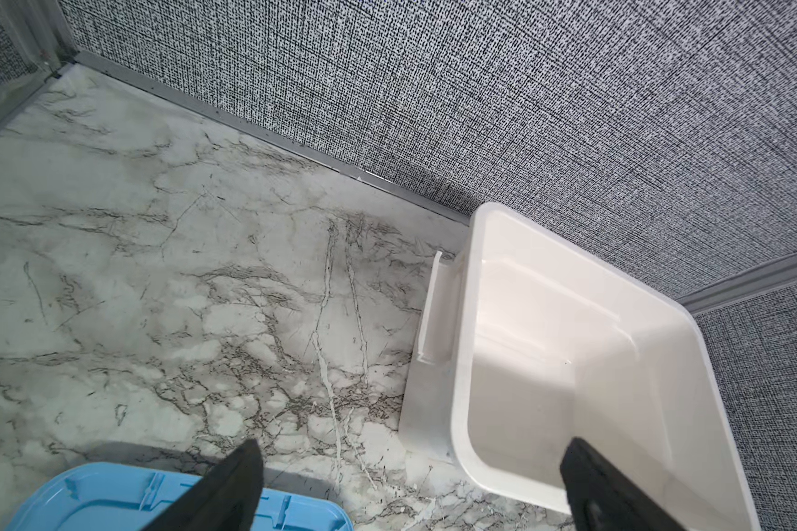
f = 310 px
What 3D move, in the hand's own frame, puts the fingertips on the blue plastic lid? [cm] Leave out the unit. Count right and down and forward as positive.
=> (-24.0, +15.9, +8.1)
